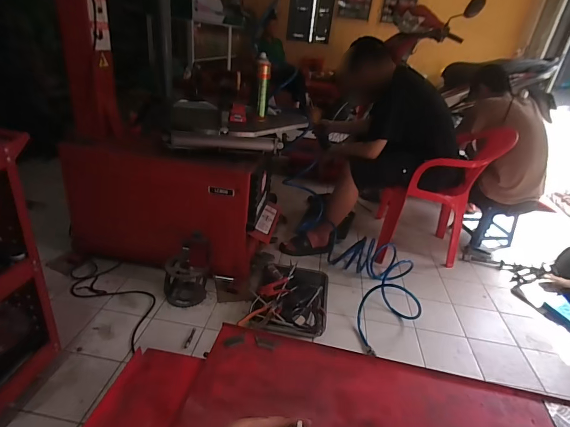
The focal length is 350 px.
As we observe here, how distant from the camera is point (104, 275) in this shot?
4.705 ft

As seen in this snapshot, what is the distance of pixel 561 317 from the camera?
149.4cm

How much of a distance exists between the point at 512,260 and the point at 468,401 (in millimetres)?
1221

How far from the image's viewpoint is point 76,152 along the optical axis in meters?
1.386

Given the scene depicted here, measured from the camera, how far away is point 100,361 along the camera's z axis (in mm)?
1082

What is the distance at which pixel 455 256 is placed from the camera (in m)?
1.778

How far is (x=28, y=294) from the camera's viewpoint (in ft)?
3.189

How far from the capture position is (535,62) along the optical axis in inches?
83.22

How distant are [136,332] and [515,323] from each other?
1.491 m

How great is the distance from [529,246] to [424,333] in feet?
3.530

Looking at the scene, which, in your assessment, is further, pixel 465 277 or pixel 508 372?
pixel 465 277

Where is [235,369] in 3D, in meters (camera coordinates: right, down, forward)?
(-0.129, 0.409, 0.903)

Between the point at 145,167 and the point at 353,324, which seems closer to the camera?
the point at 353,324

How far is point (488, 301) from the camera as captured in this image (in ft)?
5.102

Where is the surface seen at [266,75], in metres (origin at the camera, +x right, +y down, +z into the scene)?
(-0.061, -0.465, 1.164)

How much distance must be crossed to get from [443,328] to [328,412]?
75.3cm

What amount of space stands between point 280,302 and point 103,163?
929 millimetres

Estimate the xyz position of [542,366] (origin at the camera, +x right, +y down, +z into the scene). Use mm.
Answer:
(930, 553, 1252)

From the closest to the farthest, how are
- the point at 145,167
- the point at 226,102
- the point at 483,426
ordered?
the point at 483,426 → the point at 226,102 → the point at 145,167

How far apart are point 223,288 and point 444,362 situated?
0.874 metres

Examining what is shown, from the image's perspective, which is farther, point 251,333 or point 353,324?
point 353,324

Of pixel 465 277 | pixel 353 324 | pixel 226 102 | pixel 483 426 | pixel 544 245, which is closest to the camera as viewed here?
pixel 483 426

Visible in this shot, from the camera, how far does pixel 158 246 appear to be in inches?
61.79
